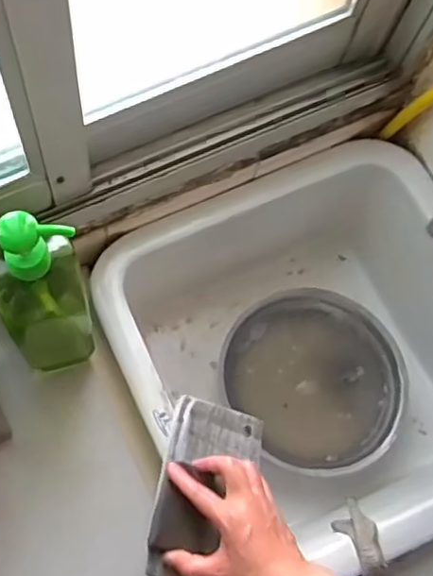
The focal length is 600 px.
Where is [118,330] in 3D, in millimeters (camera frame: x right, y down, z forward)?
(-119, 51, 712)

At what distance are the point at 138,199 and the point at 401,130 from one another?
37.3 centimetres

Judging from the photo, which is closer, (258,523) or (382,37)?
(258,523)

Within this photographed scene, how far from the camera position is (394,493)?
92.4cm

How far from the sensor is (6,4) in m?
0.391

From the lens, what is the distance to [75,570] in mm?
617

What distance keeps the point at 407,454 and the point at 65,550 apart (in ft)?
1.755

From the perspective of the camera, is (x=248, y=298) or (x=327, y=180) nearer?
(x=327, y=180)

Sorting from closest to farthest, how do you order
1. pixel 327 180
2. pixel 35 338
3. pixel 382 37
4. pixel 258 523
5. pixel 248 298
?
pixel 258 523 < pixel 35 338 < pixel 382 37 < pixel 327 180 < pixel 248 298

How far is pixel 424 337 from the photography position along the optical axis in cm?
89.2

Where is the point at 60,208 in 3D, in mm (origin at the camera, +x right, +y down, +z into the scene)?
(-169, -86, 637)

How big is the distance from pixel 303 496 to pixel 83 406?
366mm

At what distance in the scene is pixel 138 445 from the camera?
66.6 cm

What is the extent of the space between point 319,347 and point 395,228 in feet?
0.615

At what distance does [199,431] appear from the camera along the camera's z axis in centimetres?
65.8

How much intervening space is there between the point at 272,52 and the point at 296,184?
0.194m

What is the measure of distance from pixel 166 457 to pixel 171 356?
0.773ft

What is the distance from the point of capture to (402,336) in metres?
0.922

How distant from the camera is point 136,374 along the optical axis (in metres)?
0.674

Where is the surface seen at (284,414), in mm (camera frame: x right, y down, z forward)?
(89, 173, 827)

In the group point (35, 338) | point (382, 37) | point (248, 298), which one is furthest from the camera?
point (248, 298)

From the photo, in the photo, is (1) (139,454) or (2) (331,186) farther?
(2) (331,186)

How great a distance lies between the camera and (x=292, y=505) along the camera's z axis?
2.808 feet
